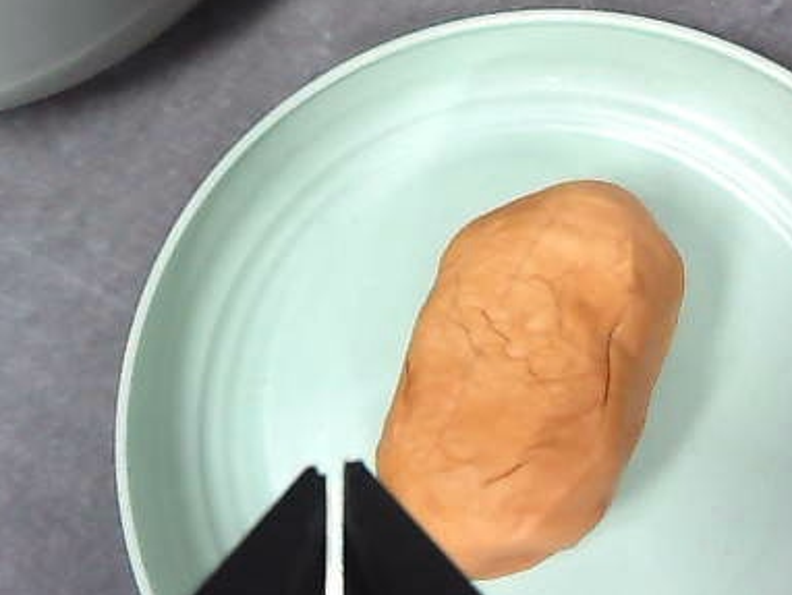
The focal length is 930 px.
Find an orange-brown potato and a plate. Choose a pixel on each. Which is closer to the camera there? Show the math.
Orange-brown potato: at (546, 324), depth: about 18.7 cm
Plate: at (772, 593), depth: about 21.1 cm
Depths: 18.7 < 21.1
Closer: orange-brown potato
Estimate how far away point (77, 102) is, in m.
0.30
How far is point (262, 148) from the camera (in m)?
0.25
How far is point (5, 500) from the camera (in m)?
0.27
